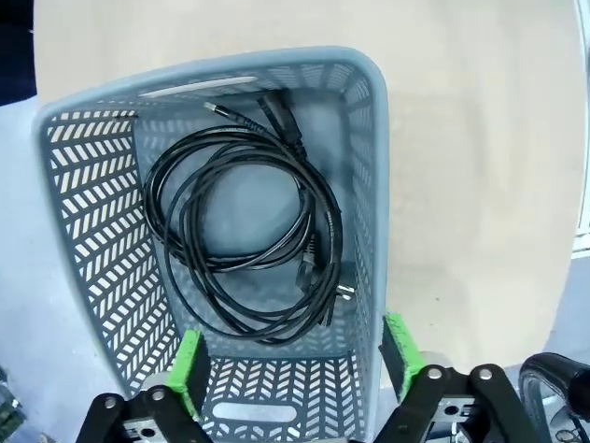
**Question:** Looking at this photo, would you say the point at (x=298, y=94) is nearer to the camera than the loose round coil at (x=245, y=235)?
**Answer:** Yes

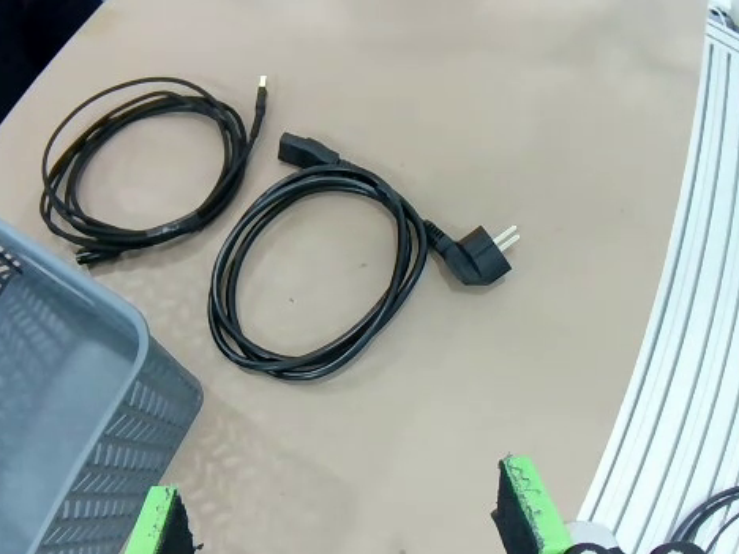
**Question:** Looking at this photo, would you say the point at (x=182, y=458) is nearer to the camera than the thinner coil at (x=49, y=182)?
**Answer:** Yes

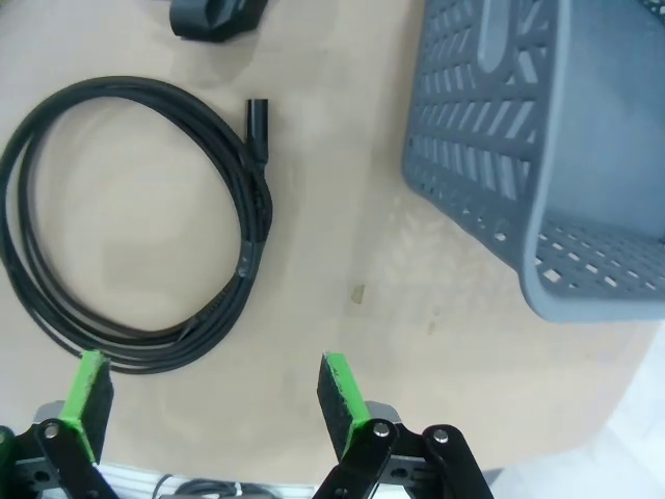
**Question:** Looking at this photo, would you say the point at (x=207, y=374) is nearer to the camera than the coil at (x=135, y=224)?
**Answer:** No

